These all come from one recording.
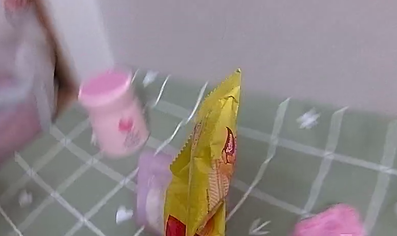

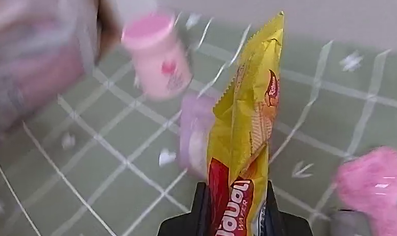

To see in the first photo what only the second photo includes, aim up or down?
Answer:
down
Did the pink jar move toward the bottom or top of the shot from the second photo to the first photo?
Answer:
bottom
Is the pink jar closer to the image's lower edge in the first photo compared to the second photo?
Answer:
yes
